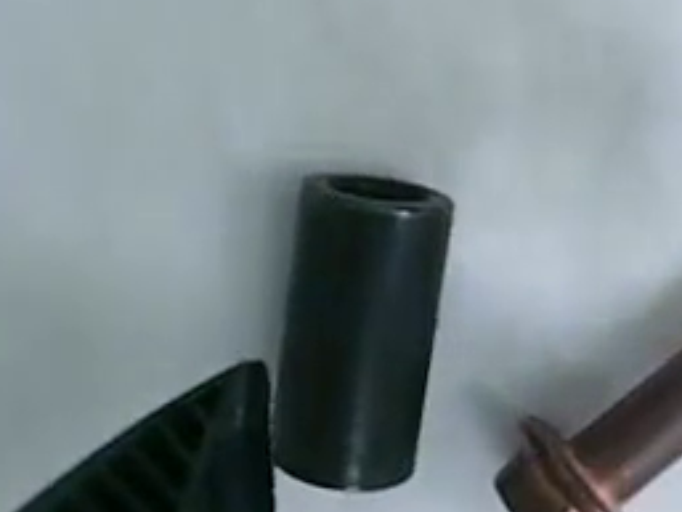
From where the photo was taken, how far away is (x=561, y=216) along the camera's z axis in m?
0.145

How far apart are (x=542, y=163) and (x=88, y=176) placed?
55mm

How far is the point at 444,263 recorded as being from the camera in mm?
138

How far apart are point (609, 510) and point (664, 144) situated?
4.4 cm

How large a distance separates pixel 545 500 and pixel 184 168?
0.059m

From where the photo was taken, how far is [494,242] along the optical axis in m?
0.146

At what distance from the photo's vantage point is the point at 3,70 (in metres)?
0.146

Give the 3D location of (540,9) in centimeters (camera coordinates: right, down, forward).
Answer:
(2.3, -2.9, 14.0)

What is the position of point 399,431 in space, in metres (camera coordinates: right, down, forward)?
(0.007, 0.021, 0.140)

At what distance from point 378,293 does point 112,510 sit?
41mm

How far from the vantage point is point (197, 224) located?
14.8cm

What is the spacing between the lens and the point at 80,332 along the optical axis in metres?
0.152

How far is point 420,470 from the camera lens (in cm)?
15.3

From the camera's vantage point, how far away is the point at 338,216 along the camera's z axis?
134 millimetres

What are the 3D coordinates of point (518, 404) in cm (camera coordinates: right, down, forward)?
(2.2, 1.9, 15.0)

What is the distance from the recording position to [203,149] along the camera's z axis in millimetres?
146

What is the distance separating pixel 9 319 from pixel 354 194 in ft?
0.159

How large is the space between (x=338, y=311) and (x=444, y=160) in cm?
2.4
